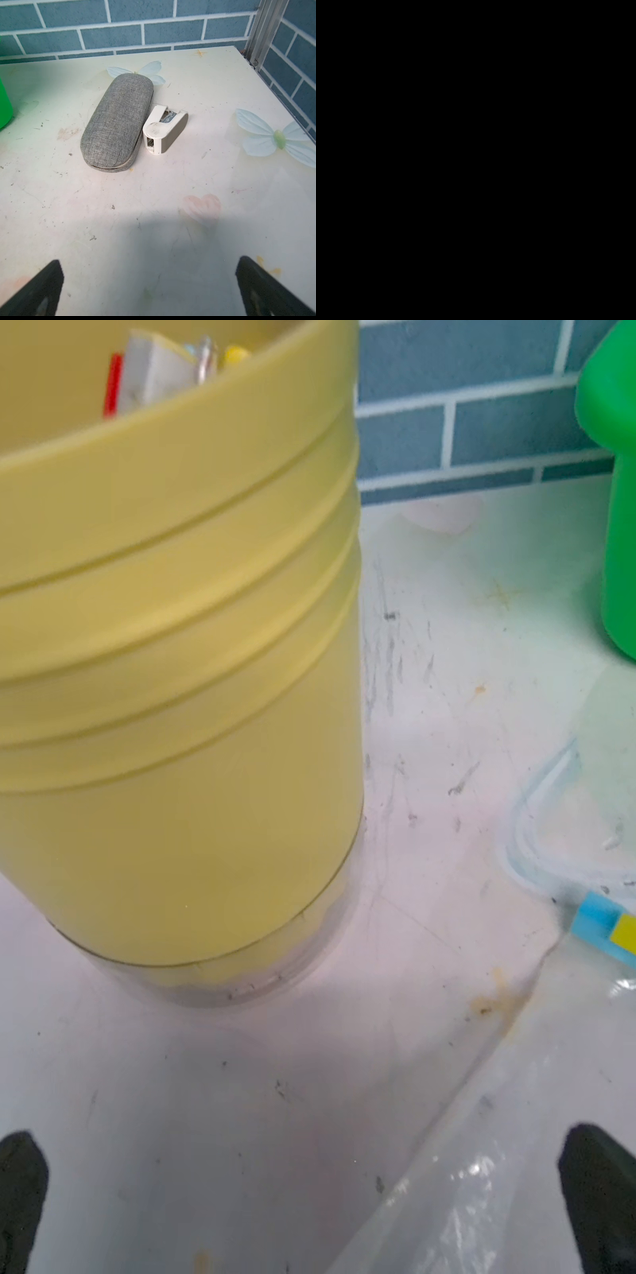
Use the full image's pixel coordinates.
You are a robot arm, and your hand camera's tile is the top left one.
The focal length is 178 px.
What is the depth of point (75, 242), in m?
0.161
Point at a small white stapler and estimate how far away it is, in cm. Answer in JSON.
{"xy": [164, 128], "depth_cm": 20.2}
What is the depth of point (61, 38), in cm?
35.3
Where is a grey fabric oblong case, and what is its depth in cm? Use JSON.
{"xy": [116, 123], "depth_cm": 19.9}
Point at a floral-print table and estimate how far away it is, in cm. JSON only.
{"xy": [245, 205], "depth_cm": 17.6}
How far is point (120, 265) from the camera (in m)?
0.150
